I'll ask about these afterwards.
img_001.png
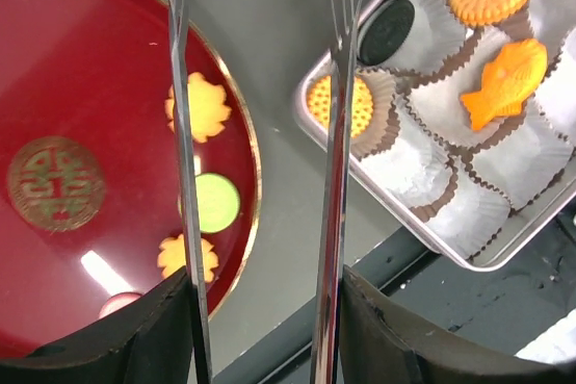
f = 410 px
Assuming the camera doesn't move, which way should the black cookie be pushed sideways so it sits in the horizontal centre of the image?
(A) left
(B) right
A
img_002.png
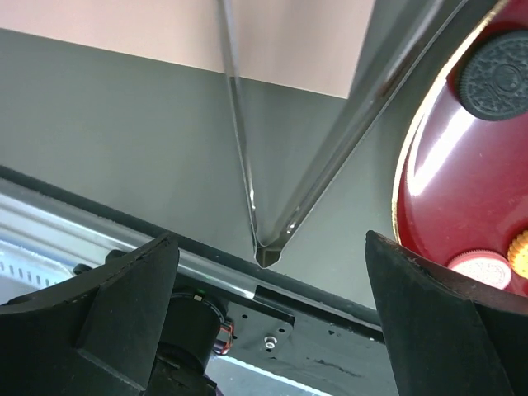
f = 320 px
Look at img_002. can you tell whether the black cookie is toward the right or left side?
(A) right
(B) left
A
